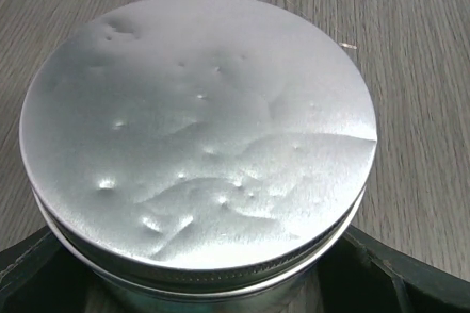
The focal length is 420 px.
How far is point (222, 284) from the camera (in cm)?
8.2
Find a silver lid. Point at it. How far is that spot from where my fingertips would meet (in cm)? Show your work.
Where the fingertips would meet: at (205, 221), depth: about 14.9 cm
Silver lid: at (198, 136), depth: about 9.1 cm
Forward = object depth - fingertip depth = 9.1 - 14.9 = -5.8 cm
Right of the fingertips: about 0.0 cm
Down from the fingertips: about -2.6 cm
Total distance = sqrt(forward^2 + right^2 + down^2) = sqrt((-5.8)^2 + 0.0^2 + (-2.6)^2) = 6.4 cm
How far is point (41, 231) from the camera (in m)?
0.12
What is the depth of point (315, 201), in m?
0.08
